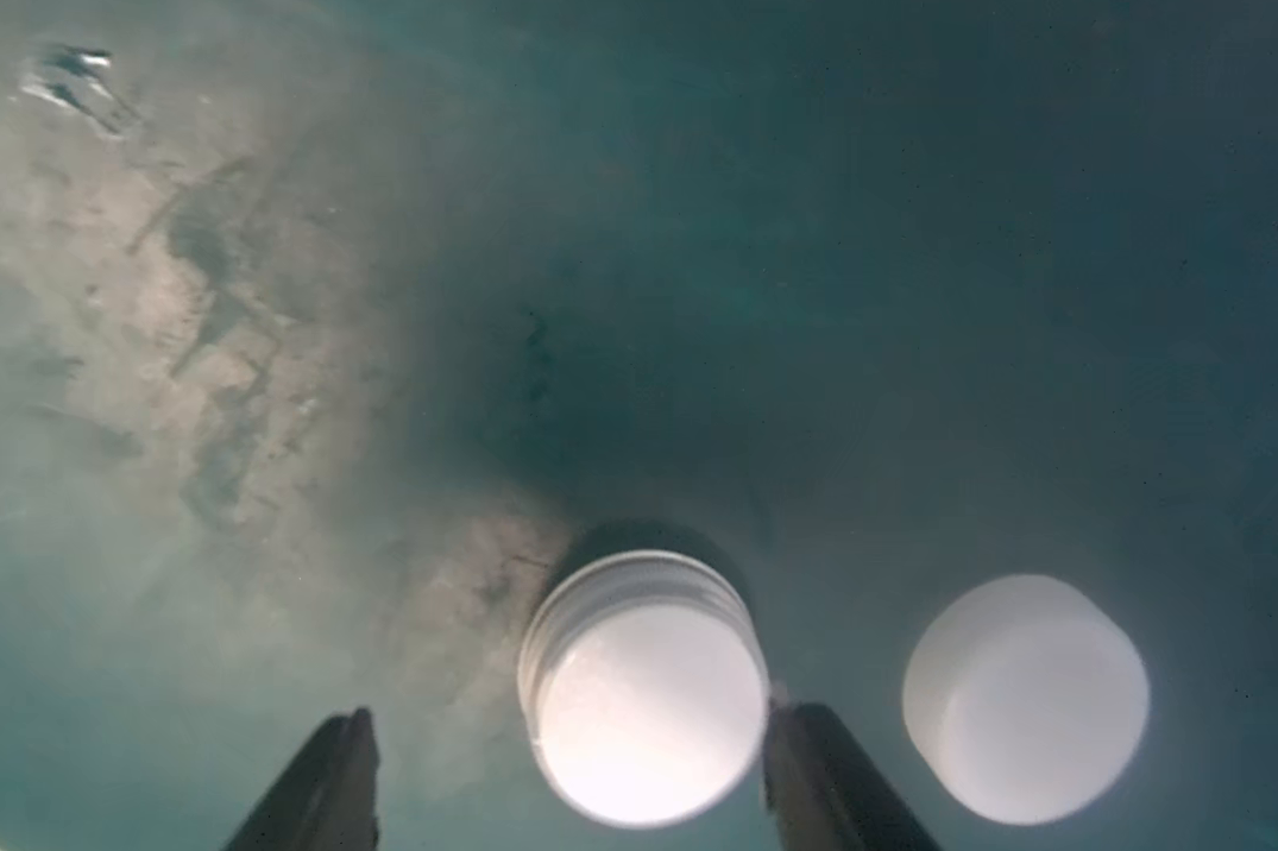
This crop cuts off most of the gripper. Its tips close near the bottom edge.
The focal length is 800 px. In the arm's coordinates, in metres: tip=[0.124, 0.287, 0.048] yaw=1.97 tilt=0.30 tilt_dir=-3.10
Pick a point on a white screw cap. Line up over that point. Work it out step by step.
White screw cap: pixel (649, 689)
Going straight down, the gripper lands at: (542, 610)
Offset right in the picture ≈ 0.016 m
Offset up in the picture ≈ -0.009 m
Picture right, in the arm's axes = (cos(yaw), sin(yaw)) = (cos(1.97), sin(1.97)) = (-0.389, 0.921)
Picture up, in the arm's axes = (-sin(yaw), cos(yaw)) = (-0.921, -0.389)
Move = offset right × picture right + offset up × picture up = 0.016 × (-0.389, 0.921) + (-0.009) × (-0.921, -0.389) = (0.002, 0.018) m
Goal = tip + move = (0.124, 0.287) + (0.002, 0.018) = (0.126, 0.305) m
Length of the move = √(0.002² + 0.018²) = 0.018 m
Lined up before moving (within 0.02 m)? 0.018 < 0.02, so yes
